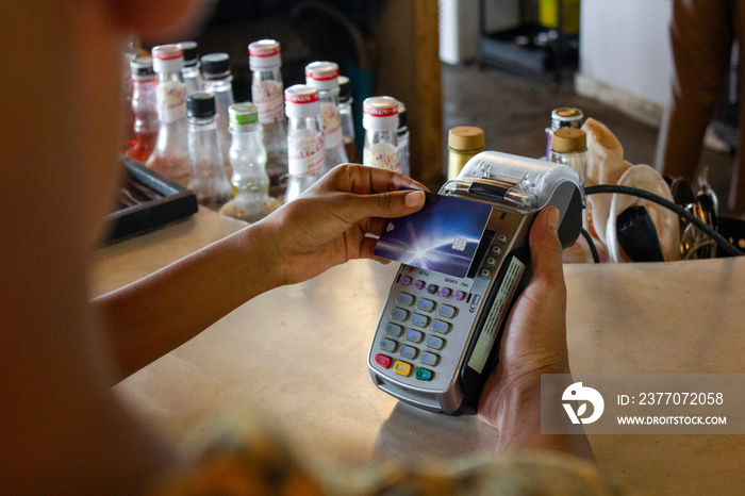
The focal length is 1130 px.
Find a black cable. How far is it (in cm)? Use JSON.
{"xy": [671, 207], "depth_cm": 89.7}
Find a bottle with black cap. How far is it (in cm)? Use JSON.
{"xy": [221, 95], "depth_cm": 123.2}
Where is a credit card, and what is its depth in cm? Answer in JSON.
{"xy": [436, 235], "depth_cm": 79.5}
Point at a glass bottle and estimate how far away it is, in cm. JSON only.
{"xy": [270, 110], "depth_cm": 116.1}
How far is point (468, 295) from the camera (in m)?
0.769
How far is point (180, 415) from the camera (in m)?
0.786
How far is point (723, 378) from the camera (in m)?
0.786
